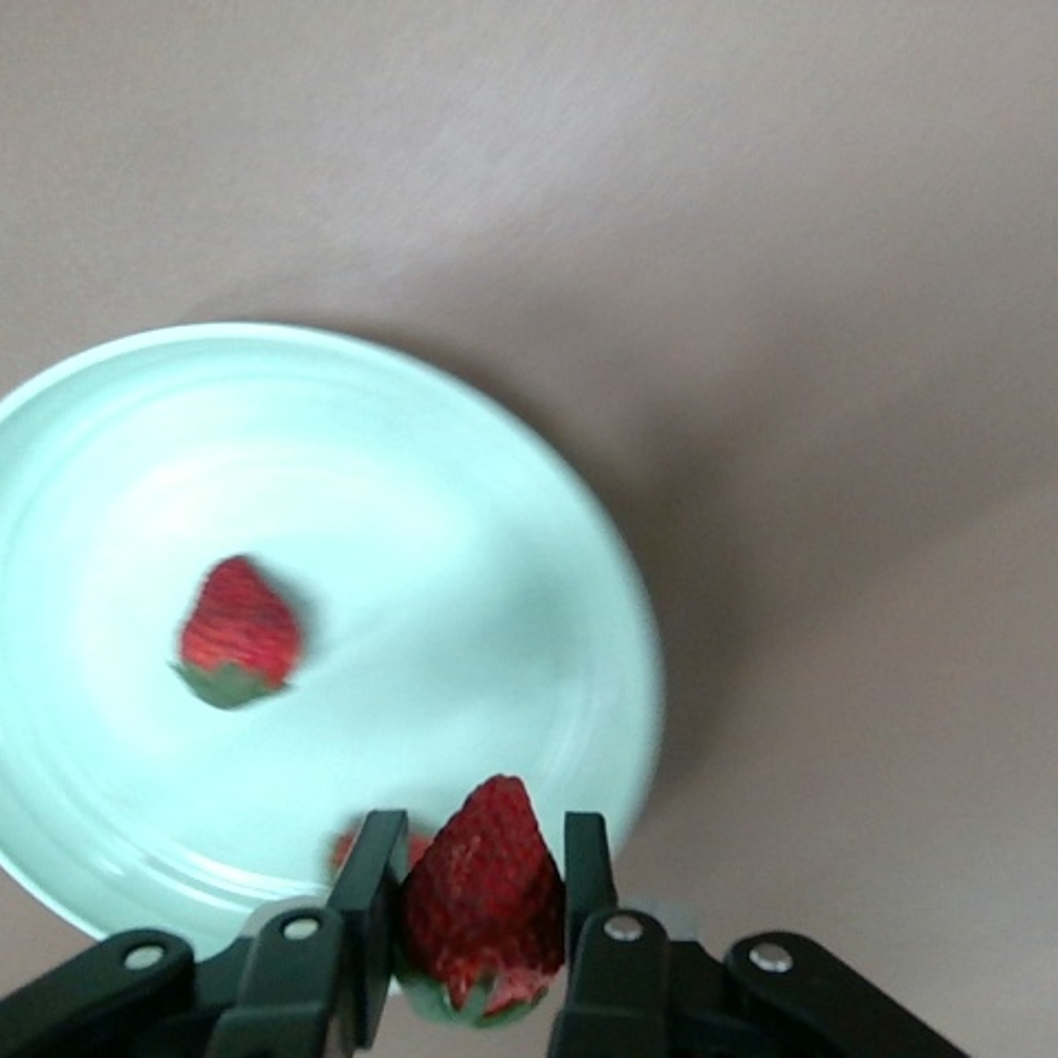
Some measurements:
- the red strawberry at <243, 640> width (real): 1.2 inches
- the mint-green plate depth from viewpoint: 9.1 inches
